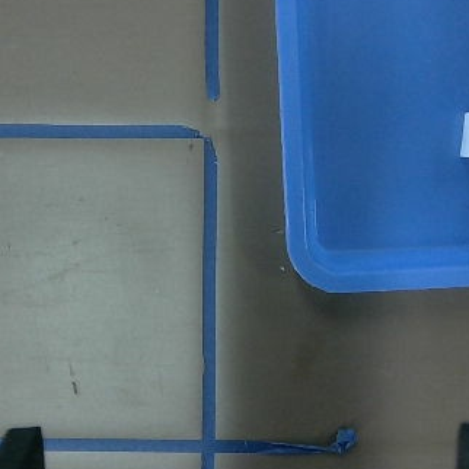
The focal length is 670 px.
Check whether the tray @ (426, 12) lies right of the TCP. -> yes
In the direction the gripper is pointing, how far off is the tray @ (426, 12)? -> roughly 34 cm
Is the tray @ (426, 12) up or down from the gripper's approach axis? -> up
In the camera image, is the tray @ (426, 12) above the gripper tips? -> yes
